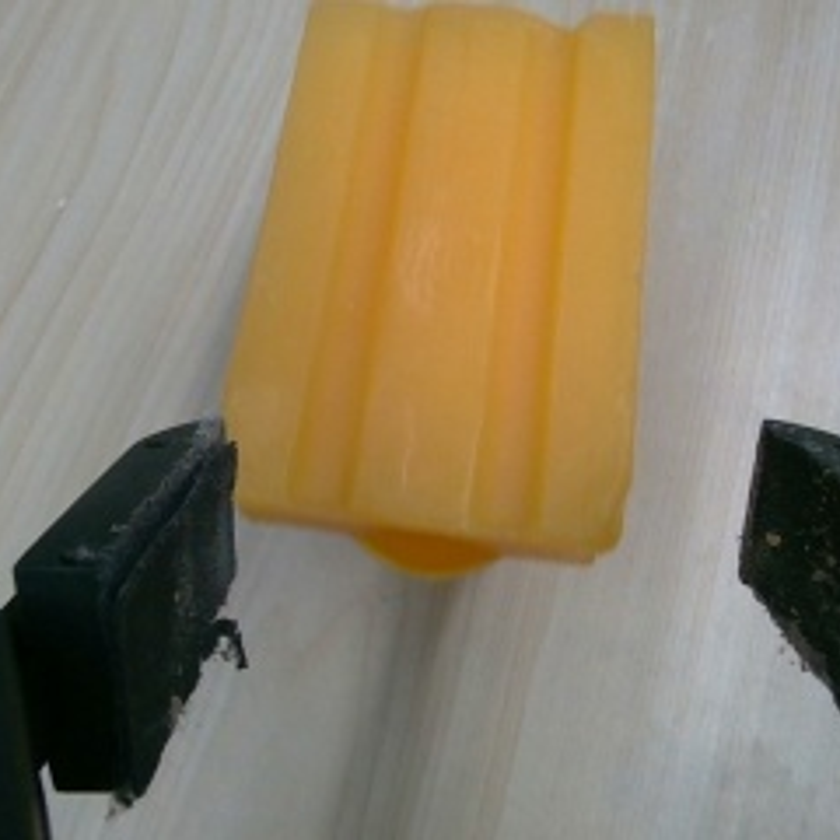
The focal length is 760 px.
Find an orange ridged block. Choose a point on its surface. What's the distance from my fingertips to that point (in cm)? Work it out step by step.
Where the fingertips would meet: pixel (488, 470), depth ~ 11.4 cm
Orange ridged block: pixel (432, 400), depth ~ 12.7 cm
Forward = object depth - fingertip depth = 12.7 - 11.4 = 1.3 cm
Right of the fingertips ~ -0.8 cm
Down from the fingertips ~ -1.1 cm
Distance = sqrt(forward**2 + right**2 + down**2) = sqrt(1.3**2 + (-0.8)**2 + (-1.1)**2) = 1.9 cm
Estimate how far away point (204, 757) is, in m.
0.20
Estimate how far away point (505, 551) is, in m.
0.13
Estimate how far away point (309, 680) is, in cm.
19.9
